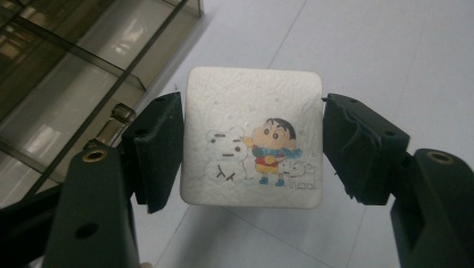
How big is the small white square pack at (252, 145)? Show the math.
Physical span ≈ 5.2 cm
Edge pixels: (250, 205), (256, 69)
Span in pixels = √((256 − 250)² + (205 − 69)²) = 136 px
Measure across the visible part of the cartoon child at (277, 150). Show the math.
Physical span ≈ 1.6 cm
Edge pixels: (255, 160), (295, 144)
Span in pixels = √((295 − 255)² + (160 − 144)²) = 43 px
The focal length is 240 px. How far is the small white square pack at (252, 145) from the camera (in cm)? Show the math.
Depth = focal length × physical span / span in pixels = 240 × 5.2 / 136 = 9.2 cm
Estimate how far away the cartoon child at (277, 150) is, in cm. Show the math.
Depth = focal length × physical span / span in pixels = 240 × 1.6 / 43 = 8.9 cm
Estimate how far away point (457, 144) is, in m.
0.157
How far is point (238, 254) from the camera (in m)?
0.132
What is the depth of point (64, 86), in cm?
16.3
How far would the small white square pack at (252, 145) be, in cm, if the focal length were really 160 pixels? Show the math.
Depth = focal length × physical span / span in pixels = 160 × 5.2 / 136 = 6.1 cm
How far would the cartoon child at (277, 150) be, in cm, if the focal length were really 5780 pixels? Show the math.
Depth = focal length × physical span / span in pixels = 5780 × 1.6 / 43 = 215.1 cm
